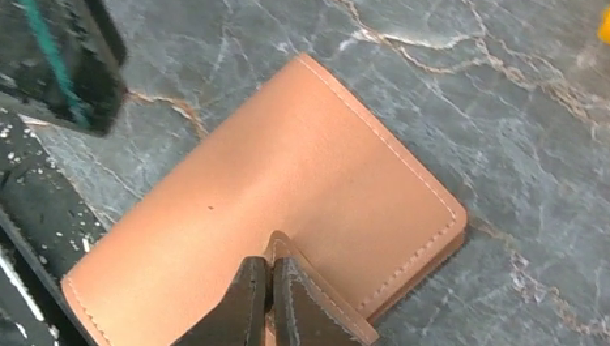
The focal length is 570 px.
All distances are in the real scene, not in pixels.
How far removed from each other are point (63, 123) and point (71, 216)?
0.108 m

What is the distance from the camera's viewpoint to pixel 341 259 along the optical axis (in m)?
0.159

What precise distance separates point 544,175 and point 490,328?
4.8cm

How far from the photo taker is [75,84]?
112 mm

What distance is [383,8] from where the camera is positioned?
0.627ft

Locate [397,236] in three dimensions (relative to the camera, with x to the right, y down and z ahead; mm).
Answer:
(26, 18, 159)

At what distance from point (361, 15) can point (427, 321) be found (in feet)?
0.333

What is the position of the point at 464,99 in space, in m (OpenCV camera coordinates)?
(0.050, -0.023, 0.180)

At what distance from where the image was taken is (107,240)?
16.9 cm

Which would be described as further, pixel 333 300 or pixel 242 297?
pixel 333 300

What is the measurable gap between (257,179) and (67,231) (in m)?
0.093

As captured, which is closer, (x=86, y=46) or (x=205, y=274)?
(x=86, y=46)

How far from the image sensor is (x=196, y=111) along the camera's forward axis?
0.638 ft

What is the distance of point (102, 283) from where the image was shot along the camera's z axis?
0.535 feet

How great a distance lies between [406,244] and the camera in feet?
0.519

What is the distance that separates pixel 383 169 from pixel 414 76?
39mm

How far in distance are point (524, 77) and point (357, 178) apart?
2.49 inches

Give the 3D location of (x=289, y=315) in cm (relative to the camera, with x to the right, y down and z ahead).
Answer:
(-0.3, 2.5, 9.9)

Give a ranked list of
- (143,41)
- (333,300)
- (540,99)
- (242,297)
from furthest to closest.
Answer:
(143,41)
(540,99)
(333,300)
(242,297)

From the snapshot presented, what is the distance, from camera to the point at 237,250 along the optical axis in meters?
0.161

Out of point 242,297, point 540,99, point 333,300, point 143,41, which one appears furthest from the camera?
point 143,41

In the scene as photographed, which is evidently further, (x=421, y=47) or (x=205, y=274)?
(x=421, y=47)

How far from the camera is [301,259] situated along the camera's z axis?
0.158m
